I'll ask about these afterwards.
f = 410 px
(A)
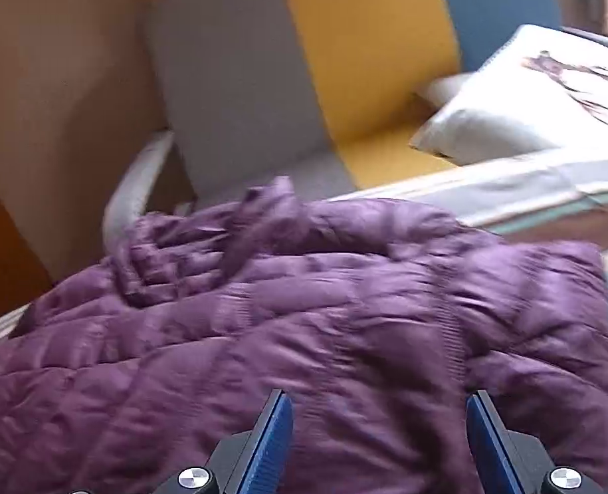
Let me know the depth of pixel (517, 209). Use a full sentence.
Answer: The estimated depth of pixel (517, 209) from the camera is 27.6 cm.
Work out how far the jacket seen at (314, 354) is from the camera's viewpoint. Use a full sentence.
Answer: The estimated depth of the jacket seen at (314, 354) from the camera is 17.4 cm.
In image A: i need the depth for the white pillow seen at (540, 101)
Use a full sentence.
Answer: By my estimate, the white pillow seen at (540, 101) is 56.2 cm from the camera.
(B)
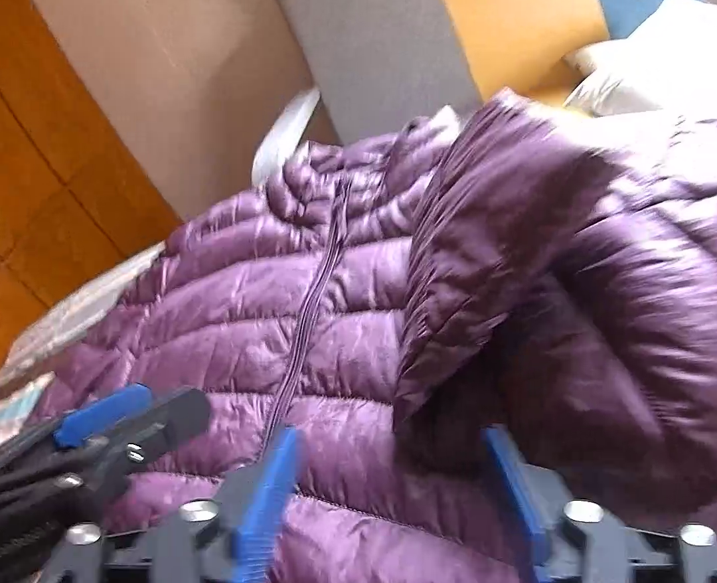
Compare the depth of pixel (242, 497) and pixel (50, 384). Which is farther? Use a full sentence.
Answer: Looking at pixel (242, 497) and pixel (50, 384), the one further back is pixel (50, 384).
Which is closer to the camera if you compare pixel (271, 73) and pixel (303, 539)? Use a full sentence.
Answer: Looking at pixel (271, 73) and pixel (303, 539), what sits nearer the lens is pixel (303, 539).
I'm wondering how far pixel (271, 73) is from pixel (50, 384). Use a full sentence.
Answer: The straight-line distance between pixel (50, 384) and pixel (271, 73) is 116.0 cm.
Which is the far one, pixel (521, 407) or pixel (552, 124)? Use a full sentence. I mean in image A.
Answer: Comparing pixel (521, 407) with pixel (552, 124), the object at greater depth is pixel (552, 124).
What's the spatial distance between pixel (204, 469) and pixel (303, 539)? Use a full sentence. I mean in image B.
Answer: Pixel (303, 539) lies at a distance from pixel (204, 469) of about 7.2 cm.
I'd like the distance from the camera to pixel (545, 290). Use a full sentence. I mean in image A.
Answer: Relative to the camera, pixel (545, 290) sits at a depth of 16.4 cm.
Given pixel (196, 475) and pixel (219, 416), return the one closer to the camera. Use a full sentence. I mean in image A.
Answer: Between pixel (196, 475) and pixel (219, 416), the one that comes first in depth is pixel (196, 475).
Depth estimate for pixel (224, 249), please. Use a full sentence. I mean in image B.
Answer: The z-distance from the camera to pixel (224, 249) is 31.0 cm.
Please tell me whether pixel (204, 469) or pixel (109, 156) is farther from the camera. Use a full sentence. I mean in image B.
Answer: Measured from the camera, the farther of pixel (204, 469) and pixel (109, 156) is pixel (109, 156).
